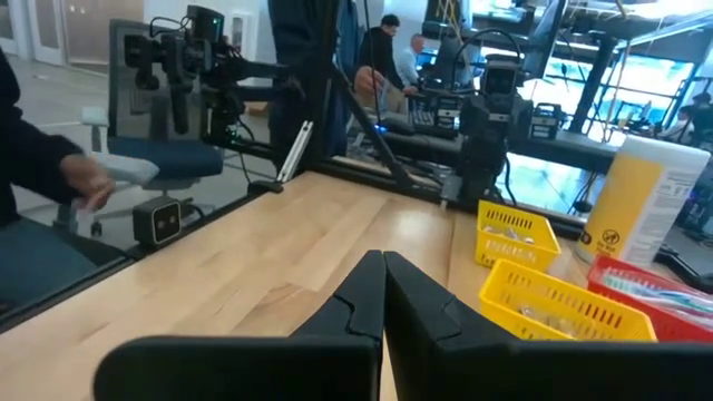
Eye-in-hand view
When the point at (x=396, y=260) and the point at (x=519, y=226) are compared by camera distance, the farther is the point at (x=519, y=226).
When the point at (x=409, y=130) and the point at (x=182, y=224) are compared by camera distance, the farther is the point at (x=409, y=130).
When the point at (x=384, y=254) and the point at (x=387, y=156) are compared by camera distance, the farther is the point at (x=387, y=156).
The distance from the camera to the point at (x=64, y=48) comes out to 337.6 cm.
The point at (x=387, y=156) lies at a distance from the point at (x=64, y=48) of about 405.0 cm.
